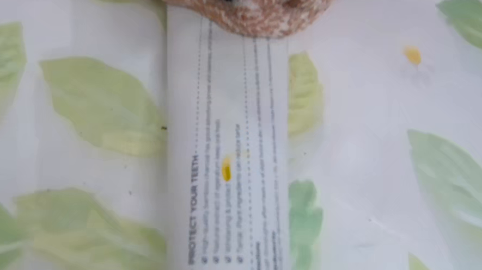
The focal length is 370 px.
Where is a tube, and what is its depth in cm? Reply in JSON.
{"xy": [227, 70], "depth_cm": 12.3}
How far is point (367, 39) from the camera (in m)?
0.148
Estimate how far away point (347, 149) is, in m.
0.129
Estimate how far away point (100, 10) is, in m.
0.127
